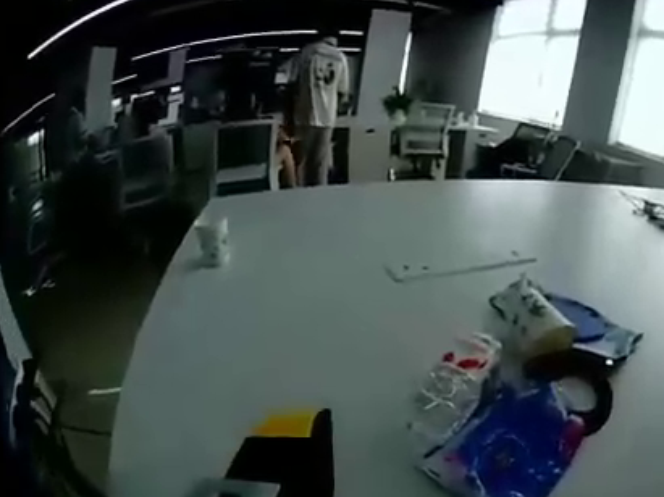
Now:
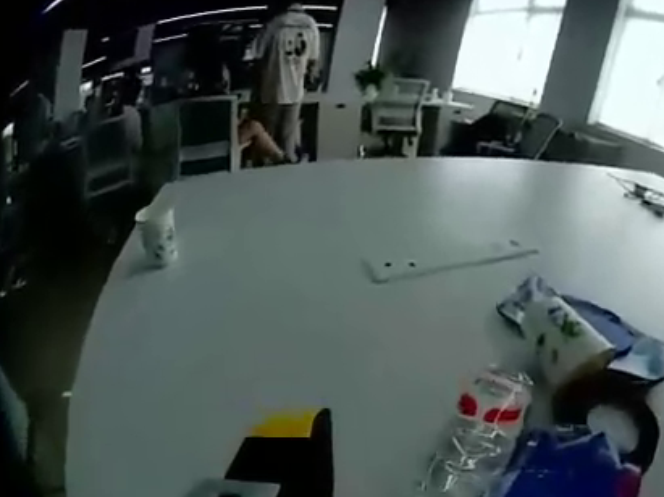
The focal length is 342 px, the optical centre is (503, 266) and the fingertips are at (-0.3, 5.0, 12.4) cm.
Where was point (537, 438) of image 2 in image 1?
[503, 391]
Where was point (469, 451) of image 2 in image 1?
[447, 390]
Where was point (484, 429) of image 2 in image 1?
[459, 375]
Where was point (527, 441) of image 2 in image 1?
[496, 394]
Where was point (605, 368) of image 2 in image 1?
[570, 347]
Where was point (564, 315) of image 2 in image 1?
[534, 301]
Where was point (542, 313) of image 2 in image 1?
[517, 299]
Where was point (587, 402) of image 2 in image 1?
[554, 373]
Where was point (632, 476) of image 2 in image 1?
[576, 426]
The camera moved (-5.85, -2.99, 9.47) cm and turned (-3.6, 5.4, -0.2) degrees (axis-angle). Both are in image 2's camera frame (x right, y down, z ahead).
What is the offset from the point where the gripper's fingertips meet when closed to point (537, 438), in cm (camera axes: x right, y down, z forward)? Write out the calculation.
Match in image 1: (503, 391)
Lens distortion: too large to triangulate
Estimated depth ≈ 24.6 cm
Right of the camera ≈ 2.6 cm
Down from the camera ≈ 13.6 cm
Offset = (right, down, depth) - fingertips = (2.6, 13.6, 24.6) - (-0.3, 5.0, 12.4) = (2.9, 8.6, 12.2) cm
Between the fingers? no
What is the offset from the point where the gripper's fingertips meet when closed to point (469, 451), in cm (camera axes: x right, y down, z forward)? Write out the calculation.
Match in image 1: (447, 390)
Lens distortion: too large to triangulate
Estimated depth ≈ 20.4 cm
Right of the camera ≈ -2.3 cm
Down from the camera ≈ 12.3 cm
Offset = (right, down, depth) - fingertips = (-2.3, 12.3, 20.4) - (-0.3, 5.0, 12.4) = (-2.0, 7.3, 8.0) cm
Between the fingers? no
